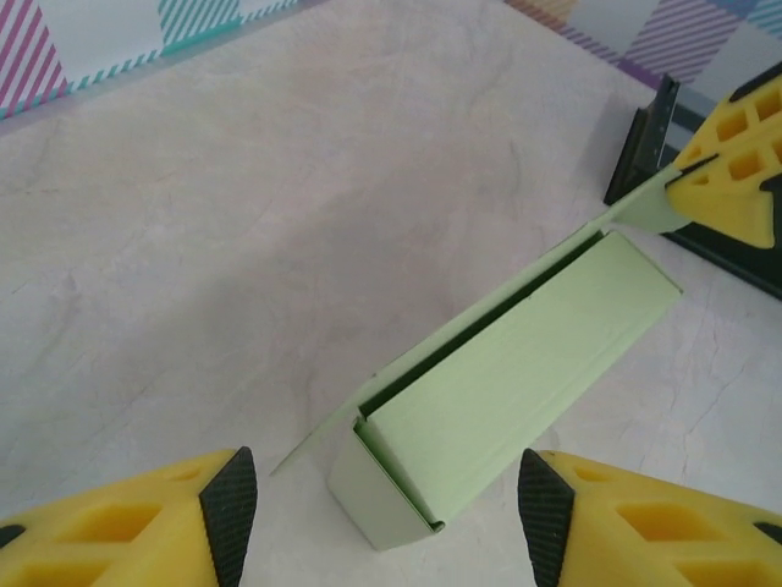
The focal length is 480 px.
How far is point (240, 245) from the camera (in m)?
0.30
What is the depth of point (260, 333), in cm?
27.1
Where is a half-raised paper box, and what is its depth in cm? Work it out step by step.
Position in the image: (452, 412)
Edge pixels: (442, 327), (540, 433)
Size in the image = √((540 − 442)² + (433 − 327)²) = 144 px
Real size ≈ 4.7 cm
Depth = focal length × real size / size in the image = 480 × 4.7 / 144 = 15.7 cm
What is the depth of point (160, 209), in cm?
30.1
